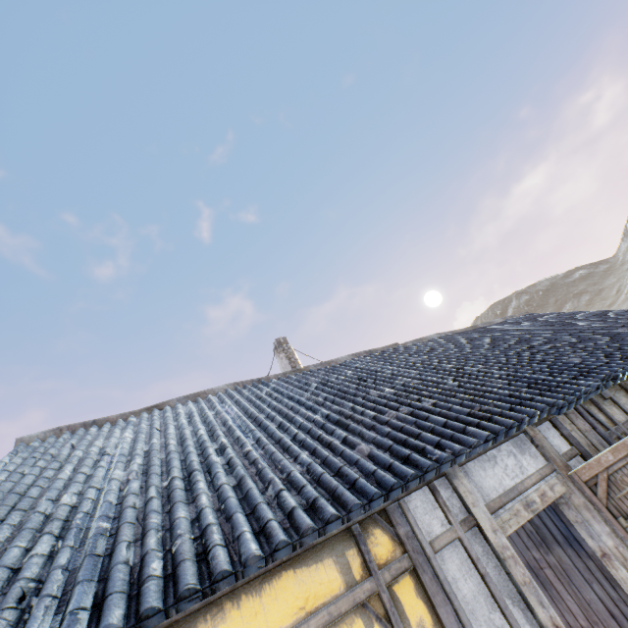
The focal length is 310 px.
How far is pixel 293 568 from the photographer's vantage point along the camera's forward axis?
7.95 feet

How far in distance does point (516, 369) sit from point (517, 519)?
2.36 meters

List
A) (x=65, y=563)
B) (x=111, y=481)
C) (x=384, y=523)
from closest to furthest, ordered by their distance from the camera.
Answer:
1. (x=65, y=563)
2. (x=384, y=523)
3. (x=111, y=481)

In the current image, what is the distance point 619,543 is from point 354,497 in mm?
2993

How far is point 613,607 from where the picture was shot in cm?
385

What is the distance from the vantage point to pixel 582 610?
418 centimetres

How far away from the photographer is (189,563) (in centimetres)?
191

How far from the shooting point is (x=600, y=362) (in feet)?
14.7

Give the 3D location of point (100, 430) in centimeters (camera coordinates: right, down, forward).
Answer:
(-351, 191, 516)

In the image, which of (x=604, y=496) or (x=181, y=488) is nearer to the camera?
(x=181, y=488)

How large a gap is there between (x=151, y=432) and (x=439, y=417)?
388 cm

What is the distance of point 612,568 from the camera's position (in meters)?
3.21

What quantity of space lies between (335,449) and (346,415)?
2.89 ft

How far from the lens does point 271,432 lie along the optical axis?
3.77 metres

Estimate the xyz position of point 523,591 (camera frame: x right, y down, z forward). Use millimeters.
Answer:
(1755, 2323, 2631)

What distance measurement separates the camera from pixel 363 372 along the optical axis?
6172 mm

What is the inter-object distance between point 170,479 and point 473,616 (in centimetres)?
282

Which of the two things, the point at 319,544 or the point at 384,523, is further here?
the point at 384,523

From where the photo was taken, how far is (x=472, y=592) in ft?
8.52

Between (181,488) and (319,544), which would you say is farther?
(181,488)

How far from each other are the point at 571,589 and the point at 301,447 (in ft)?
14.4

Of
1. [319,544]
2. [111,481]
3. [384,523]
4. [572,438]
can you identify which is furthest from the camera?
[572,438]

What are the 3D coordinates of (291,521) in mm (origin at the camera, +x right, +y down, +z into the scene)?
(-154, 1445, 2186)
